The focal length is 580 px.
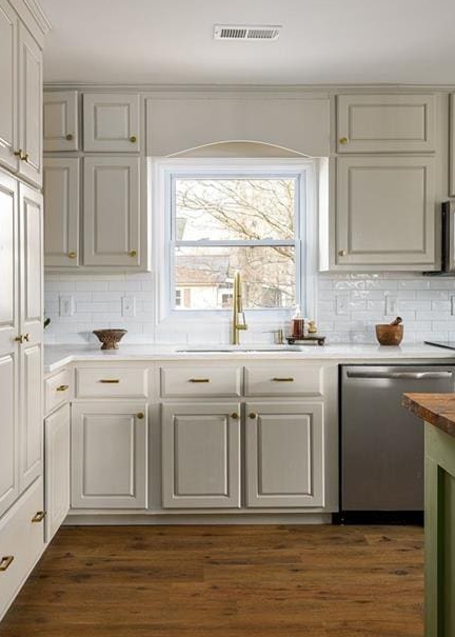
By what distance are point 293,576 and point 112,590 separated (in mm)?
793

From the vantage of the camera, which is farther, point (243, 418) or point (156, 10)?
point (243, 418)

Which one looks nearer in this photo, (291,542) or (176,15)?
(176,15)

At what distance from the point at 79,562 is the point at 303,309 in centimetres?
199

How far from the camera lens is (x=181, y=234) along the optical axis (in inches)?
150

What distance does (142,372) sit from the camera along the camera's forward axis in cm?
317

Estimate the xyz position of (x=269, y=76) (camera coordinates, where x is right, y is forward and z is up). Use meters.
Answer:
(0.23, 3.25, 1.37)

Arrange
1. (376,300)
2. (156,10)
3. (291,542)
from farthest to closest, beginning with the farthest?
(376,300)
(291,542)
(156,10)

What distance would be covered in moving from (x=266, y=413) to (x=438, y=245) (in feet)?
4.73

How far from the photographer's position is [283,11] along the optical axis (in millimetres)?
2508

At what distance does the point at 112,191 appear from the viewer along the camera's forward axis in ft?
11.1

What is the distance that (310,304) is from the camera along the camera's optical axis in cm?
378

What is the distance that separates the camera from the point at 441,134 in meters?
3.46

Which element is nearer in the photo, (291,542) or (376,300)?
(291,542)

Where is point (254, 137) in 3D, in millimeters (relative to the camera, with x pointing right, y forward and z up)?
(158, 3410, 1069)

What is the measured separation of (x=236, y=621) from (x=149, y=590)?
1.45ft

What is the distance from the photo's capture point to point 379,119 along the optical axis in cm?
343

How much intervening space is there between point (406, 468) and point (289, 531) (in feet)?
2.34

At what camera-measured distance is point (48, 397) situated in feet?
8.87

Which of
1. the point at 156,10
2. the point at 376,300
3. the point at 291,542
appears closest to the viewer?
the point at 156,10

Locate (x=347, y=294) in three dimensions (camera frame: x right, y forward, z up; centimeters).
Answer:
(77, 377, 16)

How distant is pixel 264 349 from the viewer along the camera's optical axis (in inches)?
140

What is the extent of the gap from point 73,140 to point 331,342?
6.54 ft
